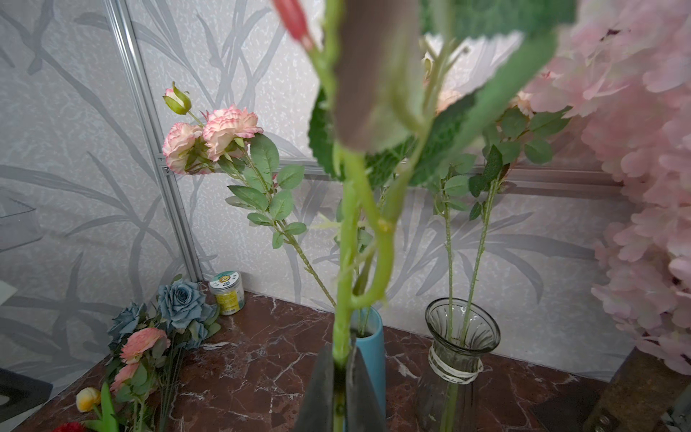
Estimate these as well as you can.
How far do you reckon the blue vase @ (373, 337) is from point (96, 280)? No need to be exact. 71 centimeters
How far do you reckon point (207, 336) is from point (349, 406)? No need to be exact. 67 centimeters
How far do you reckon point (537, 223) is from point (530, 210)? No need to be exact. 3 centimeters
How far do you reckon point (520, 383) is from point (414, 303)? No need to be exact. 24 centimeters
